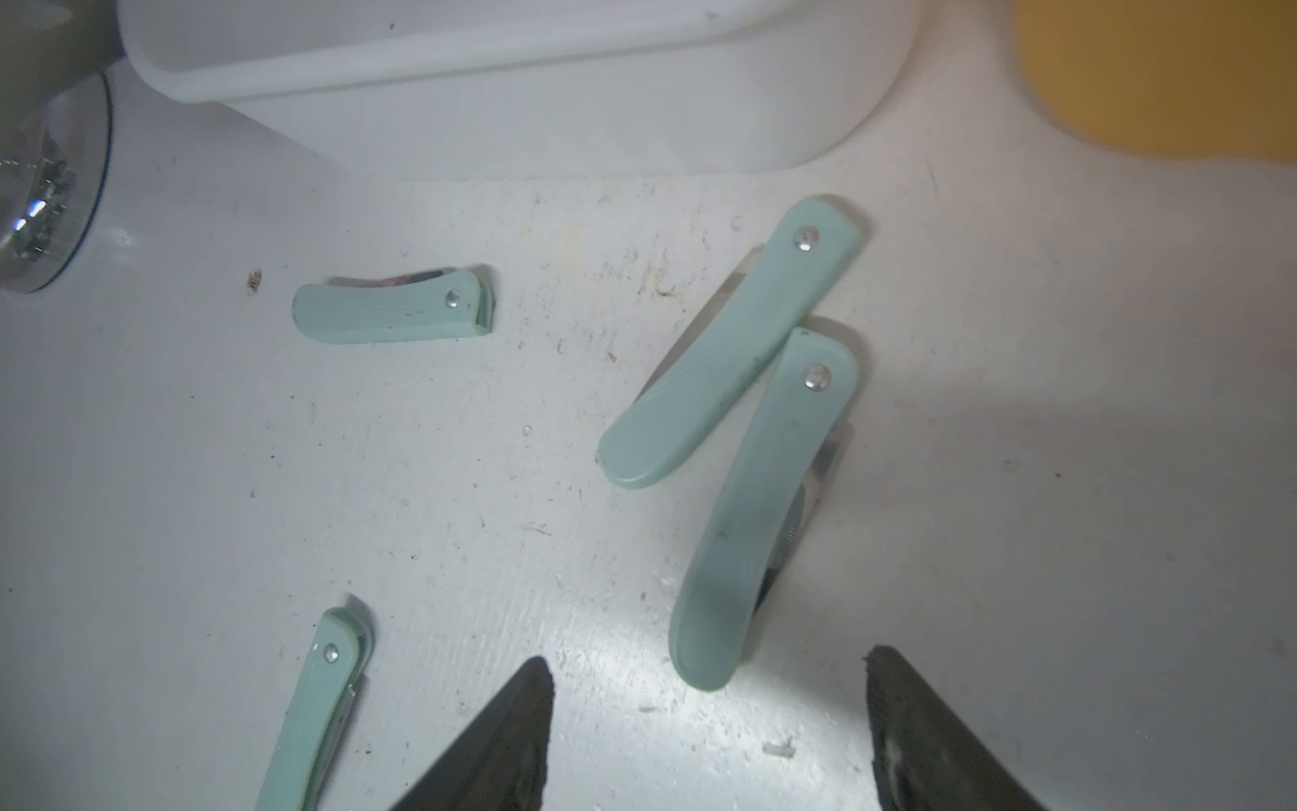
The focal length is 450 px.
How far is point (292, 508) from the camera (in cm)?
18.9
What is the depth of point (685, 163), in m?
0.141
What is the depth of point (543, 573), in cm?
15.1
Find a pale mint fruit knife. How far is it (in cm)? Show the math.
Pixel: (758, 305)
Edges: (614, 483), (839, 209)
Span in the image = √((839 - 614)² + (483 - 209)²) = 355 px
Real span ≈ 9.9 cm
Depth = focal length × real span / span in the image = 450 × 9.9 / 355 = 12.5 cm
